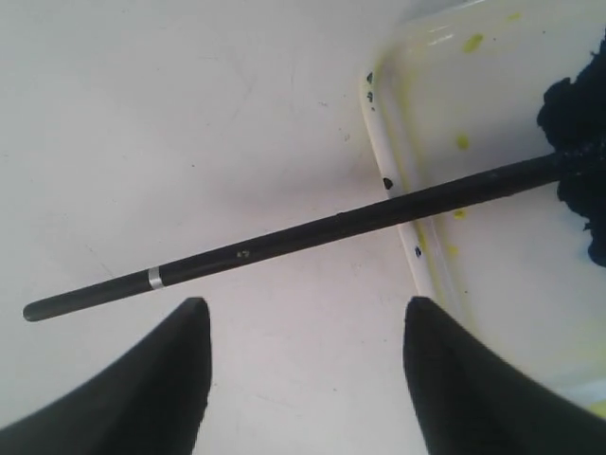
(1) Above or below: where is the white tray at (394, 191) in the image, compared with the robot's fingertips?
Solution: above
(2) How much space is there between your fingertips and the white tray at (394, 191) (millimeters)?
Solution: 109 millimeters
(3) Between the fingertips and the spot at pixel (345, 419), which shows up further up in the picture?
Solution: the fingertips
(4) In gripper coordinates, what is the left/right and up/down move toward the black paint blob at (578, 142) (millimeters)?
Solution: 126 millimeters to the right, 23 millimeters up
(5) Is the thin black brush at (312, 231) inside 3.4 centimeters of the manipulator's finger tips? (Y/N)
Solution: N
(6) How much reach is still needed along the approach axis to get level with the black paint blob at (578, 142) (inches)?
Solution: 4.5 inches
